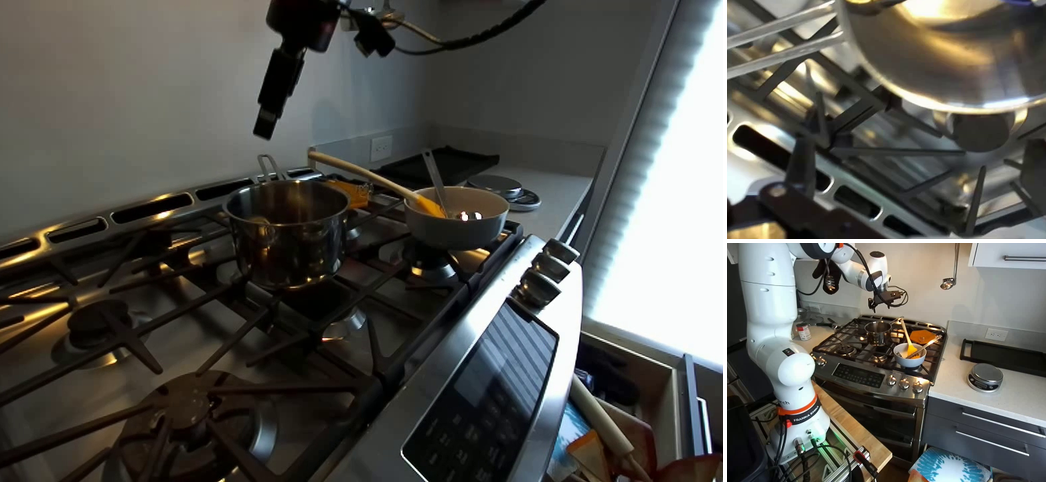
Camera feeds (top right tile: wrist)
(1) What's the straight distance from point (738, 86) over to the pot at (967, 61)?
Solution: About 10 in.
(2) How far back from the lens is the pot at (967, 61)?
Solution: About 13 in.
(3) Not the pixel distance, the real one: how far is point (732, 24) from point (1033, 14)?
Solution: About 11 in.
(4) Can you see whether point (738, 86) or point (1033, 14) is farther from the camera?
Solution: Point (738, 86).
(5) How far into the scene is point (732, 24), counting from the camera?
Solution: About 15 in.
(6) Let me know the depth of point (1042, 124).
Solution: About 18 in.
